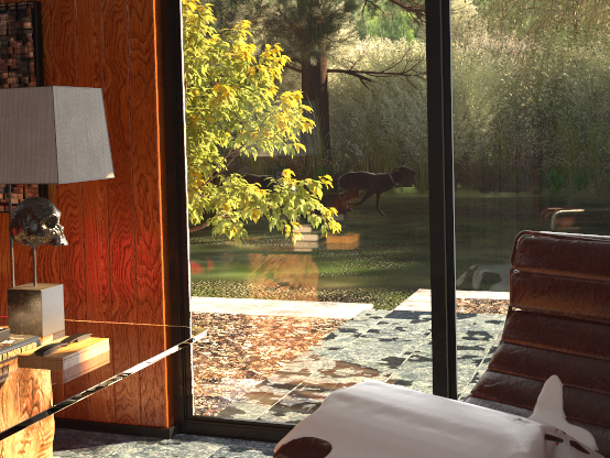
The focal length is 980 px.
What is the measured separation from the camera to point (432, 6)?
3517 mm

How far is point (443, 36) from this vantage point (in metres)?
3.56

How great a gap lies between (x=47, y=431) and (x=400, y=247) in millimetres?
1461

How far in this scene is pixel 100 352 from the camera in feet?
8.62

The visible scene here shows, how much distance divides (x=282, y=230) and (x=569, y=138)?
1.11m

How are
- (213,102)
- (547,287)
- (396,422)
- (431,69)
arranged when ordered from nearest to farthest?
(396,422) → (547,287) → (431,69) → (213,102)

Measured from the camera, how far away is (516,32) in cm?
348

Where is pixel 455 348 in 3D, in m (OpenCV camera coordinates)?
(0.55, 0.44, 3.67)

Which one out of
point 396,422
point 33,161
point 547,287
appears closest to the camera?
point 396,422

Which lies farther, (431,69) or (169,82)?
(169,82)

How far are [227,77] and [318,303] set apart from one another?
948 mm

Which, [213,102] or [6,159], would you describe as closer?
[6,159]

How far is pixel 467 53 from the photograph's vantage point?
140 inches

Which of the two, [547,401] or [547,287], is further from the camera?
[547,287]

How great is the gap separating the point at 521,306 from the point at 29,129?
158 centimetres

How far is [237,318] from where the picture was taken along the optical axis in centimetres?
389

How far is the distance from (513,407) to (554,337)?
10.1 inches

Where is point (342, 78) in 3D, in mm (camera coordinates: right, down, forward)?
(142, -565, 3653)

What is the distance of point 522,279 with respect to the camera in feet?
10.1

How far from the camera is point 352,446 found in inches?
92.4

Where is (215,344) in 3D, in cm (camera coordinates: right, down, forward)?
(-36, 46, 394)

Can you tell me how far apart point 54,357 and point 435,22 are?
1.87m

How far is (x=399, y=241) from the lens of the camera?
366 centimetres
